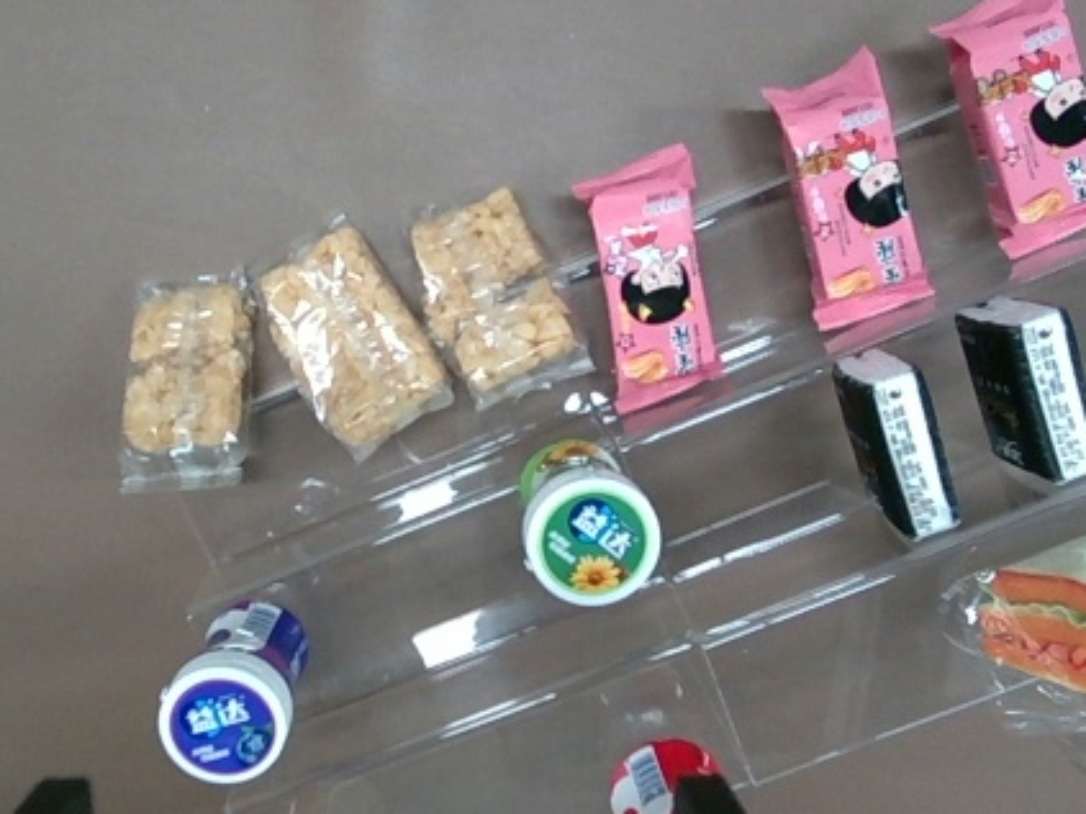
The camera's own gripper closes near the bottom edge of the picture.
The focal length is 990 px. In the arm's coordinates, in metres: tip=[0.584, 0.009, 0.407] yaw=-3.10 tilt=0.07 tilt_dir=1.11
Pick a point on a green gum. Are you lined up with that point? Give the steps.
Green gum: pixel (591, 530)
Going straight down, the gripper lands at: (464, 404)
Gap right in the picture: about 0.055 m
Gap up in the picture: about -0.029 m
Picture right, in the arm's axes = (cos(yaw), sin(yaw)) = (cos(-3.10), sin(-3.10)) = (-0.999, -0.042)
Picture up, in the arm's axes = (-sin(yaw), cos(yaw)) = (0.042, -0.999)
Move = gap right * picture right + gap up * picture up = 0.055 * (-0.999, -0.042) + (-0.029) * (0.042, -0.999) = (-0.056, 0.027) m
New position = tip + move = (0.584, 0.009) + (-0.056, 0.027) = (0.528, 0.036) m
Distance to move = sqrt((-0.056)^2 + 0.027^2) = 0.062 m
Lined up (within 0.02 m)? 0.062 >= 0.02, so no
